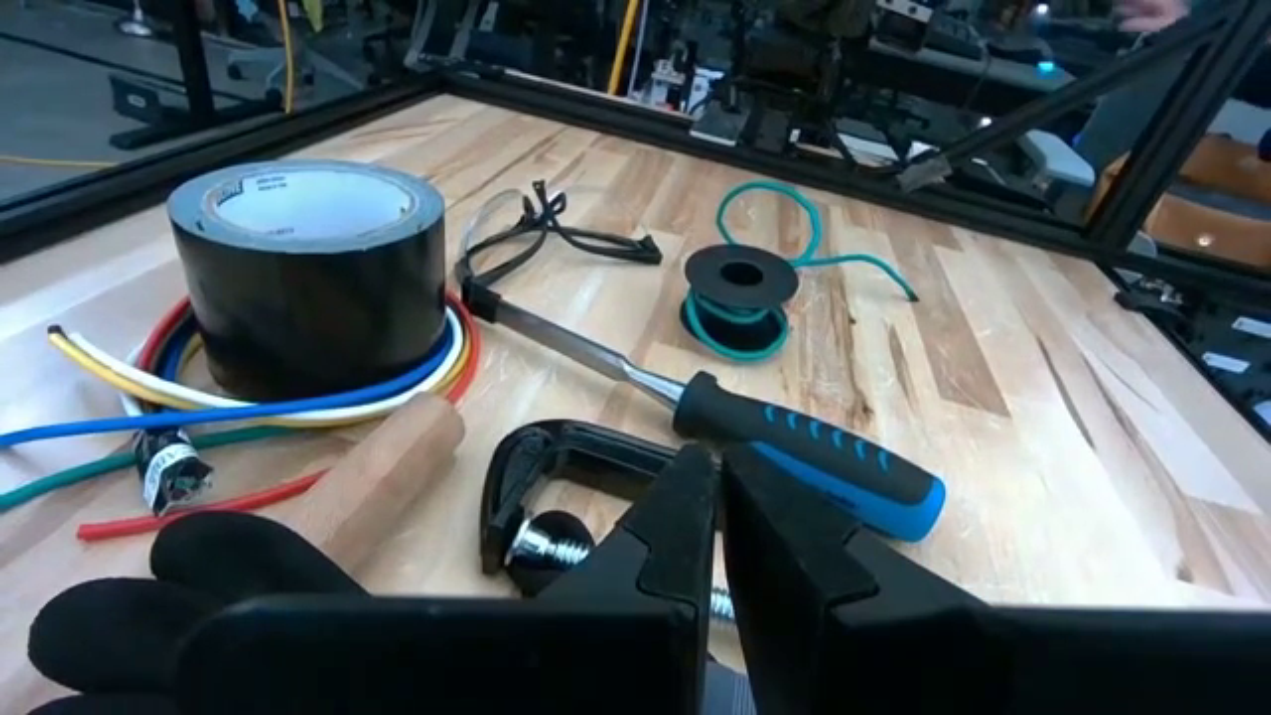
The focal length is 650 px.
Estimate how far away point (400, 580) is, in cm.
21.7
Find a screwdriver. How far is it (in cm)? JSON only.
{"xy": [888, 493], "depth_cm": 26.3}
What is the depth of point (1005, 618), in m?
0.034
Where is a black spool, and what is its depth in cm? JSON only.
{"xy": [743, 281], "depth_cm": 39.6}
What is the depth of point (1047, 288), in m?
0.572
